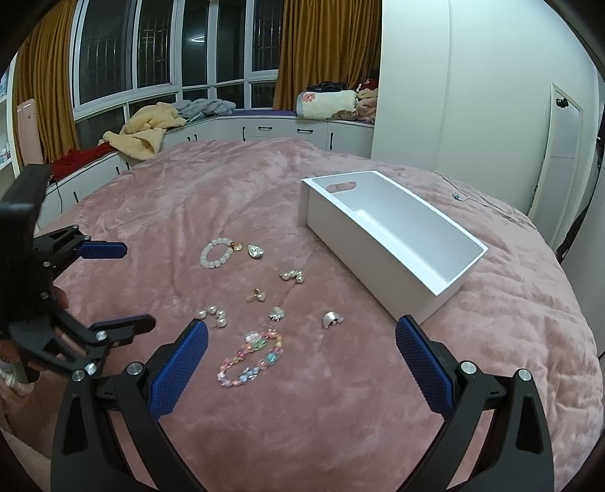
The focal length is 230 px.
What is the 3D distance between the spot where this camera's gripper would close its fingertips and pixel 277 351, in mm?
156

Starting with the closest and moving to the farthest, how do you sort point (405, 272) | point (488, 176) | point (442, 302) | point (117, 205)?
point (405, 272), point (442, 302), point (117, 205), point (488, 176)

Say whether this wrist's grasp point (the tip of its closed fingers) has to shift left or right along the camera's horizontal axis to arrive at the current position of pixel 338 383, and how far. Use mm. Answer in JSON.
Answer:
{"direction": "right", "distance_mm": 39}

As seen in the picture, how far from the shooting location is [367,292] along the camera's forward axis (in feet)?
1.112

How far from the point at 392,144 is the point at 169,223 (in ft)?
4.116

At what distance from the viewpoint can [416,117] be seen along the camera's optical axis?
103.7cm

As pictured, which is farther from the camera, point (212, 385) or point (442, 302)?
point (442, 302)

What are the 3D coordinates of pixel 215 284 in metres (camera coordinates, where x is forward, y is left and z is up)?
(0.317, 0.126, -0.048)

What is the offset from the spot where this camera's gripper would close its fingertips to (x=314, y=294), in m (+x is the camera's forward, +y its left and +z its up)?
(0.199, -0.016, -0.025)

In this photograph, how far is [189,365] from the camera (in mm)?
85

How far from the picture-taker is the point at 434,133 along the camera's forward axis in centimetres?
105.2

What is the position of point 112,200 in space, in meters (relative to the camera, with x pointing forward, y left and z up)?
(0.582, 0.650, 0.176)

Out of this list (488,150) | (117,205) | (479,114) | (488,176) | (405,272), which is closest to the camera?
(405,272)

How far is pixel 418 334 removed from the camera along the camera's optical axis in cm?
8.8

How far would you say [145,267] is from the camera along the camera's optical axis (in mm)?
316

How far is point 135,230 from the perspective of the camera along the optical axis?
0.432 meters

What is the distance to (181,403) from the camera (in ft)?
0.628

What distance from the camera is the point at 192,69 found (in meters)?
1.820

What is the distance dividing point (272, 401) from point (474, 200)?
2.585 ft

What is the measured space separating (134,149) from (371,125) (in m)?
1.639

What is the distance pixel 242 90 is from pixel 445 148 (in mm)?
2253

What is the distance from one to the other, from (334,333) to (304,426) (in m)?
0.125

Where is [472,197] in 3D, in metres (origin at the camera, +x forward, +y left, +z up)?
(0.619, -0.577, 0.183)

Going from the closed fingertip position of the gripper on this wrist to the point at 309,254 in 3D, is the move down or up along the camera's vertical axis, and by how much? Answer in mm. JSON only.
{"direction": "up", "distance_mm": 32}

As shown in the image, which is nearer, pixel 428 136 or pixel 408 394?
pixel 408 394

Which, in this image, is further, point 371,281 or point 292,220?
point 292,220

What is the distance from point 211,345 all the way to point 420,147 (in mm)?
1392
